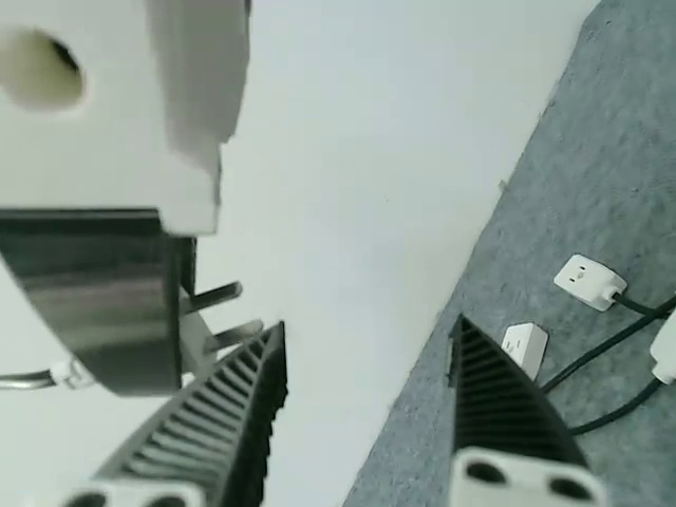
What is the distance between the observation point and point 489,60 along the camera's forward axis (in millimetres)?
619

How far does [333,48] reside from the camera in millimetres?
578

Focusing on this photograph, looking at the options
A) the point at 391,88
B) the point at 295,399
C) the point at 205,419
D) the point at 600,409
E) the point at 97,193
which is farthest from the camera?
the point at 391,88

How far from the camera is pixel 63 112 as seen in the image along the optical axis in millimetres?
55

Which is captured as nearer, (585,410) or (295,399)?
(585,410)

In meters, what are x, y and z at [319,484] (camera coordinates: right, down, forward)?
(-0.017, 0.248, 0.517)

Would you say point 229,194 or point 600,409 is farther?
point 229,194

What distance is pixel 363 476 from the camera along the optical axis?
1.721 ft

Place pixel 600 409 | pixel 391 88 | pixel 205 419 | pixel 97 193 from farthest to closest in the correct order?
pixel 391 88 > pixel 600 409 > pixel 205 419 > pixel 97 193

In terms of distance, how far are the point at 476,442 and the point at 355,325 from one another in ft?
1.527

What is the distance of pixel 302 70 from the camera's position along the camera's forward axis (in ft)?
1.853

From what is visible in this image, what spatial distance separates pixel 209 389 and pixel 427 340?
19.49 inches

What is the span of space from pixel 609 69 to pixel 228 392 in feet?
2.126

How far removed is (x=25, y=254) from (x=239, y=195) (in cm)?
47.5

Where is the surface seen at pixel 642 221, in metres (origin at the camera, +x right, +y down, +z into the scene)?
(0.247, -0.027, 0.385)

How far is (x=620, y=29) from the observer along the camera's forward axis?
601mm

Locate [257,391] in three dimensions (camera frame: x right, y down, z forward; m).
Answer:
(-0.016, 0.028, 0.098)

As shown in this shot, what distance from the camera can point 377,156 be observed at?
1.891 feet

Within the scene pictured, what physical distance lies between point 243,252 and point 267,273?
3.5cm

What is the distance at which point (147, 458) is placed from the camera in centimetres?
7.9

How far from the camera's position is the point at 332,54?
0.576 metres

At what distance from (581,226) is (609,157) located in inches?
3.36

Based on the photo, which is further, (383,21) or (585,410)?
(383,21)
